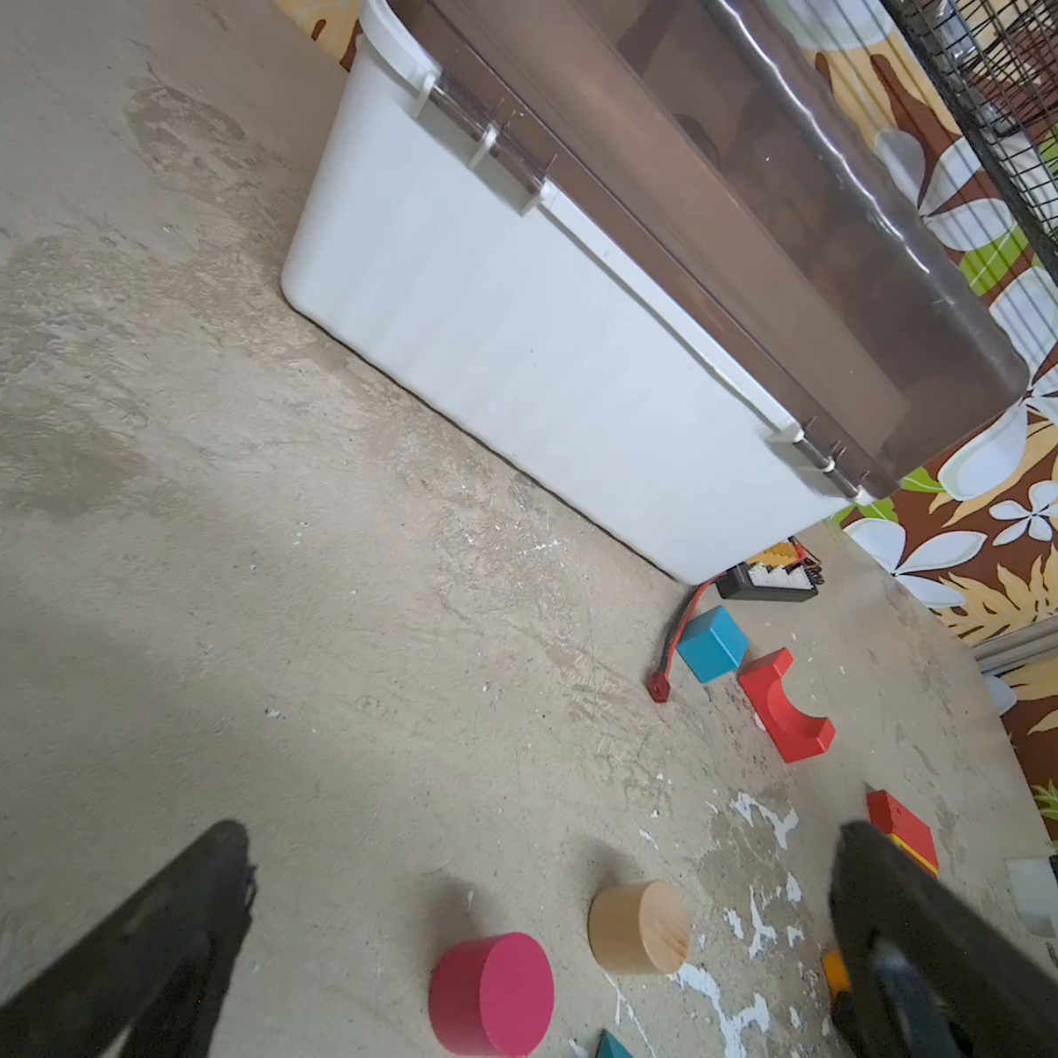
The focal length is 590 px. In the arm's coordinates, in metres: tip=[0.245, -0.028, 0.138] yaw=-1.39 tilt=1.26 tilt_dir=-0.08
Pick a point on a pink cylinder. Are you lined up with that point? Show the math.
Pink cylinder: pixel (489, 989)
Going straight down, the gripper lands at: (250, 955)
Error right in the image ≈ 0.065 m
Error up in the image ≈ -0.007 m
Image right, in the arm's axes = (cos(yaw), sin(yaw)) = (cos(-1.39), sin(-1.39)) = (0.180, -0.984)
Image up, in the arm's axes = (-sin(yaw), cos(yaw)) = (0.984, 0.180)
Move = error right · image right + error up · image up = 0.065 · (0.180, -0.984) + (-0.007) · (0.984, 0.180) = (0.005, -0.065) m
Target = tip + move = (0.245, -0.028) + (0.005, -0.065) = (0.250, -0.093) m
Distance to move = √(0.005² + (-0.065)²) = 0.065 m
Lined up (within 0.02 m)? 0.065 ≥ 0.02, so no
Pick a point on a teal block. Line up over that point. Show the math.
Teal block: pixel (713, 641)
Going straight down, the gripper lands at: (250, 955)
Error right in the image ≈ 0.222 m
Error up in the image ≈ 0.161 m
Image right, in the arm's axes = (cos(yaw), sin(yaw)) = (cos(-1.39), sin(-1.39)) = (0.180, -0.984)
Image up, in the arm's axes = (-sin(yaw), cos(yaw)) = (0.984, 0.180)
Move = error right · image right + error up · image up = 0.222 · (0.180, -0.984) + 0.161 · (0.984, 0.180) = (0.198, -0.189) m
Target = tip + move = (0.245, -0.028) + (0.198, -0.189) = (0.443, -0.217) m
Distance to move = √(0.198² + (-0.189)²) = 0.274 m
Lined up before the move (within 0.02 m)? 0.274 ≥ 0.02, so no
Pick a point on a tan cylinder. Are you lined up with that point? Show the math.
Tan cylinder: pixel (637, 920)
Going straight down, the gripper lands at: (250, 955)
Error right in the image ≈ 0.134 m
Error up in the image ≈ 0.016 m
Image right, in the arm's axes = (cos(yaw), sin(yaw)) = (cos(-1.39), sin(-1.39)) = (0.180, -0.984)
Image up, in the arm's axes = (-sin(yaw), cos(yaw)) = (0.984, 0.180)
Move = error right · image right + error up · image up = 0.134 · (0.180, -0.984) + 0.016 · (0.984, 0.180) = (0.040, -0.129) m
Target = tip + move = (0.245, -0.028) + (0.040, -0.129) = (0.285, -0.157) m
Distance to move = √(0.040² + (-0.129)²) = 0.135 m
Lined up (within 0.02 m)? 0.135 ≥ 0.02, so no
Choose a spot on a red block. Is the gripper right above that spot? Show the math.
Red block: pixel (801, 733)
Going straight down, the gripper lands at: (250, 955)
Error right in the image ≈ 0.313 m
Error up in the image ≈ 0.131 m
Image right, in the arm's axes = (cos(yaw), sin(yaw)) = (cos(-1.39), sin(-1.39)) = (0.180, -0.984)
Image up, in the arm's axes = (-sin(yaw), cos(yaw)) = (0.984, 0.180)
Move = error right · image right + error up · image up = 0.313 · (0.180, -0.984) + 0.131 · (0.984, 0.180) = (0.185, -0.284) m
Target = tip + move = (0.245, -0.028) + (0.185, -0.284) = (0.430, -0.312) m
Distance to move = √(0.185² + (-0.284)²) = 0.339 m
Lined up (within 0.02 m)? 0.339 ≥ 0.02, so no
